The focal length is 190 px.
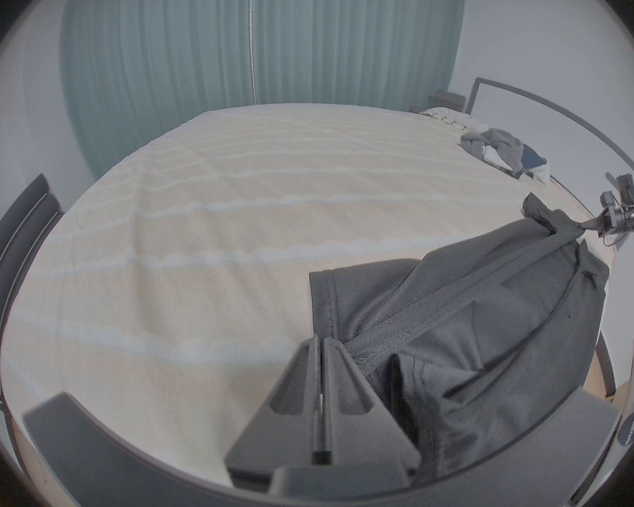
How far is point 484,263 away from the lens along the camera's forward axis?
141mm

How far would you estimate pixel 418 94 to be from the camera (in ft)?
3.945

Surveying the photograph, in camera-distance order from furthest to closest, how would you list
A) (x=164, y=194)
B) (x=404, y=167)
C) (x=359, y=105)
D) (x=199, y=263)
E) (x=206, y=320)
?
(x=359, y=105)
(x=404, y=167)
(x=164, y=194)
(x=199, y=263)
(x=206, y=320)

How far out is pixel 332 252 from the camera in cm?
15.4

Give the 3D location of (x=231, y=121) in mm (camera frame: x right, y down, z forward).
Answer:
(-301, -456, 522)

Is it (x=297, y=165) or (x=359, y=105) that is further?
(x=359, y=105)

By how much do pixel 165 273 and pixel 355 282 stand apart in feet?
0.507

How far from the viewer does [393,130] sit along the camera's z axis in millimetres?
484

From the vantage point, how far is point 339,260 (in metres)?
0.148

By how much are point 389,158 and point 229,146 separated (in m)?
0.320

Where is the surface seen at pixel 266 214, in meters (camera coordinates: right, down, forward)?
(-0.051, -0.040, 0.184)

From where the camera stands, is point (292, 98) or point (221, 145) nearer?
point (221, 145)

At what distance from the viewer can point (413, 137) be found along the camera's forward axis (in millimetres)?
451

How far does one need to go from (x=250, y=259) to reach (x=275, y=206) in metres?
0.074

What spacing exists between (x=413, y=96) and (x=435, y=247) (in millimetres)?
1906

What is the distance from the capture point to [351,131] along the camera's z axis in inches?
16.44

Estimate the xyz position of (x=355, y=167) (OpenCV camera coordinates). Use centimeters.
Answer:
(6.0, -13.2, 26.6)

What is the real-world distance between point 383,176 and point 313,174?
105 millimetres

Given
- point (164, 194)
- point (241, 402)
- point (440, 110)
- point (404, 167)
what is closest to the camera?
point (241, 402)

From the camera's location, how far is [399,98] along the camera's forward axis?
1.218 meters

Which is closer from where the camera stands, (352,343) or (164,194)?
(352,343)

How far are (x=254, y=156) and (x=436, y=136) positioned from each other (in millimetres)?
653

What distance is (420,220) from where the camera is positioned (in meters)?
0.188
